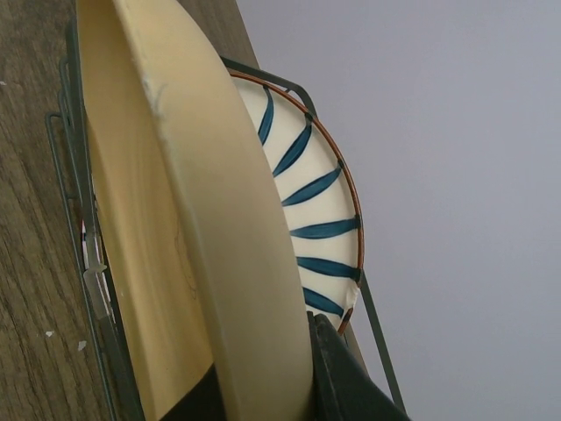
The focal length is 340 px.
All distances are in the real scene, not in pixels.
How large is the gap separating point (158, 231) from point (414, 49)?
38.5 cm

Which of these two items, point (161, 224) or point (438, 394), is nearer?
point (161, 224)

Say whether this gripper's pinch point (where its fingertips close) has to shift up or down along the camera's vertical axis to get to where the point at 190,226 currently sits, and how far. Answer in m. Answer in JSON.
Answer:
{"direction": "up", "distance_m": 0.032}

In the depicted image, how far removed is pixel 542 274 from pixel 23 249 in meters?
0.494

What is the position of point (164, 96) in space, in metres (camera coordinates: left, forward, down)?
(0.020, 0.060, -0.020)

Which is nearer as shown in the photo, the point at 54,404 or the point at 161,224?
the point at 161,224

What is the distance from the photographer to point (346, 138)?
0.480 m

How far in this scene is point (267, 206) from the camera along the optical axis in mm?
69

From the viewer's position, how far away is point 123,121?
0.166 metres

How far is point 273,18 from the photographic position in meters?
0.509

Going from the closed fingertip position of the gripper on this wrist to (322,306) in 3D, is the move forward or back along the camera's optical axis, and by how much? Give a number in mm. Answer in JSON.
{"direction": "forward", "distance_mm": 88}

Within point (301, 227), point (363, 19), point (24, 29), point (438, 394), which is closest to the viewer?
point (301, 227)

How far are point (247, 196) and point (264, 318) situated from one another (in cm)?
2.2

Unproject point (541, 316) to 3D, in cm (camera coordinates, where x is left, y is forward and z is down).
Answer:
(-30.1, 38.8, 12.1)

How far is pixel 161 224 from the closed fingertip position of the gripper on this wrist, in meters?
0.099

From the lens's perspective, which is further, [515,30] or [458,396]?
[458,396]

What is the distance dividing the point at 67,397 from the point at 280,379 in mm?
234

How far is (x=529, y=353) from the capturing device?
15.79 inches

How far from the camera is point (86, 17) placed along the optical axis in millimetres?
126

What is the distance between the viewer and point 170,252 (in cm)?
16.7

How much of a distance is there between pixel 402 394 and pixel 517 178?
0.347 m

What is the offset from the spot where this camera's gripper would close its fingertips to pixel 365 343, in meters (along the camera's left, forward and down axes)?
(-0.133, 0.429, 0.170)

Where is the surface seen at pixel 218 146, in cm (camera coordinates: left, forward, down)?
(1.1, 6.4, -1.2)

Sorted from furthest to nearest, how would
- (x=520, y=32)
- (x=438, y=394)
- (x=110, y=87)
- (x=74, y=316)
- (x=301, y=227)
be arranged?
1. (x=438, y=394)
2. (x=520, y=32)
3. (x=74, y=316)
4. (x=301, y=227)
5. (x=110, y=87)

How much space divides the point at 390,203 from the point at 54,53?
1.317ft

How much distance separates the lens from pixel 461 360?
44.8cm

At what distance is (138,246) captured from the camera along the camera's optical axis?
0.180m
